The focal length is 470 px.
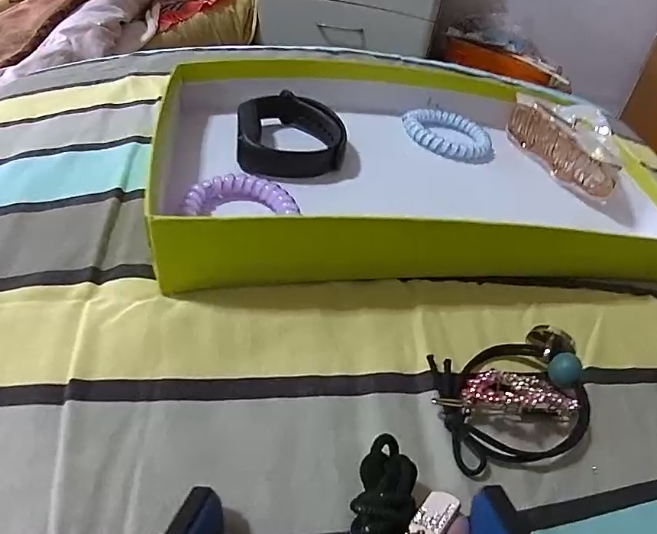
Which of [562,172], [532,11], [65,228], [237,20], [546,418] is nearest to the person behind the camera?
[546,418]

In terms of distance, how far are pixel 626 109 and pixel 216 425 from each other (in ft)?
5.049

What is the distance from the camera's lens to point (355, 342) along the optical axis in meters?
0.160

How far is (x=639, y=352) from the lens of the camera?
0.180 m

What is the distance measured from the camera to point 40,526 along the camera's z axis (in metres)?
0.100

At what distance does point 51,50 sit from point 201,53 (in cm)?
31.9

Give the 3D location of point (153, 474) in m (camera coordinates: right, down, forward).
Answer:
(-0.051, 0.057, 0.118)

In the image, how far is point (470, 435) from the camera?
0.445ft

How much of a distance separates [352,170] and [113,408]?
15.6 cm

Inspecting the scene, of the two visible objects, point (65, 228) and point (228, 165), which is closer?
point (65, 228)

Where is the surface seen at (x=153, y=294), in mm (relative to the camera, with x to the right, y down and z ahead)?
(-64, 8, 163)

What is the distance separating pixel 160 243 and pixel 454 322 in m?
0.109

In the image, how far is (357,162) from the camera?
0.238 meters

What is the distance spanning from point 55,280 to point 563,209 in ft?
0.845

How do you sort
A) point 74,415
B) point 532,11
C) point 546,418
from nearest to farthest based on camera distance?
point 74,415
point 546,418
point 532,11

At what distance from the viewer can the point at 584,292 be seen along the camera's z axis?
0.200 meters

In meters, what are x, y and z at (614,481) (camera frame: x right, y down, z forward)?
(0.104, 0.072, 0.133)

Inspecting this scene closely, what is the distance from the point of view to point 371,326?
16.6 cm

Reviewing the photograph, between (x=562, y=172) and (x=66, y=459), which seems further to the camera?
(x=562, y=172)

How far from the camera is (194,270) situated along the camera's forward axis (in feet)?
0.520

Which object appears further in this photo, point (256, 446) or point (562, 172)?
point (562, 172)

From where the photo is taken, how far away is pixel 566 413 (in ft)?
0.456

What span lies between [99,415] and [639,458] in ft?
0.636
